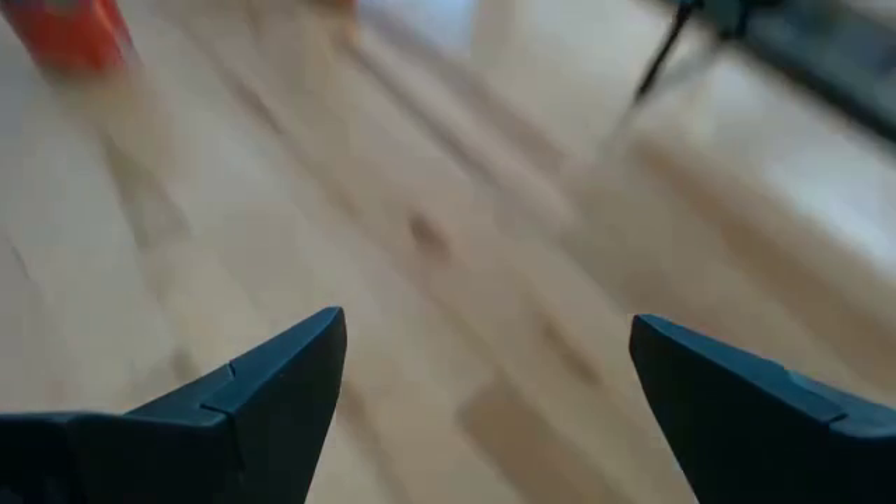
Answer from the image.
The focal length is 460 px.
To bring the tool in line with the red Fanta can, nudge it left.
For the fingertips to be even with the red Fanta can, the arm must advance 25.2 cm.
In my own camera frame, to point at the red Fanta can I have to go up.
